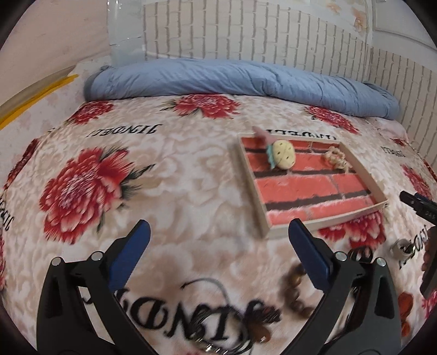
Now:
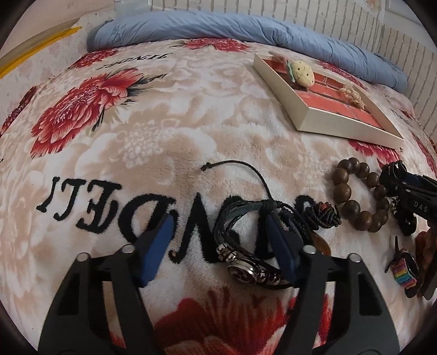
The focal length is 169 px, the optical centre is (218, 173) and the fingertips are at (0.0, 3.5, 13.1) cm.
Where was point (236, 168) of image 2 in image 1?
[207, 282]
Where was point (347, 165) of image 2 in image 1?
[302, 269]
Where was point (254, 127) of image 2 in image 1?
[224, 242]
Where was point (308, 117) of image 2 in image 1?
[271, 232]
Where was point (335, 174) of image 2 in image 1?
[291, 275]
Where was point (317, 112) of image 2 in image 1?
[279, 228]
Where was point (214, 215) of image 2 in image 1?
[190, 316]
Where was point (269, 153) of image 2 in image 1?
[233, 268]
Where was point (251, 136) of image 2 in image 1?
[220, 253]
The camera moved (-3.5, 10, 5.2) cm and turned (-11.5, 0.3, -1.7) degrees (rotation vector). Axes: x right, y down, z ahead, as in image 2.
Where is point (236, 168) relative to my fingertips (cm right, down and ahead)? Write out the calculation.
Match in image 1: (207, 282)
Lens distortion: too large to triangulate
Depth: about 14.7 cm
Right of the camera = (x - centre x) * depth / focal length = (236 - 218) * 14.7 / 169 = 1.6 cm
Down from the camera = (y - centre y) * depth / focal length = (168 - 173) * 14.7 / 169 = -0.4 cm
From the fingertips = (right, down, depth) - fingertips = (1.6, -0.4, 14.7) - (0.0, 3.5, 13.1) = (1.6, -3.9, 1.6) cm
Between the fingers? no
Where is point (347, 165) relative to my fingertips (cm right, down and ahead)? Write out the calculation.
Match in image 1: (302, 269)
Lens distortion: too large to triangulate
Depth: about 14.6 cm
Right of the camera: about 14.1 cm
Down from the camera: about -0.9 cm
From the fingertips = (right, down, depth) - fingertips = (14.1, -0.9, 14.6) - (0.0, 3.5, 13.1) = (14.1, -4.4, 1.5) cm
Between the fingers? no
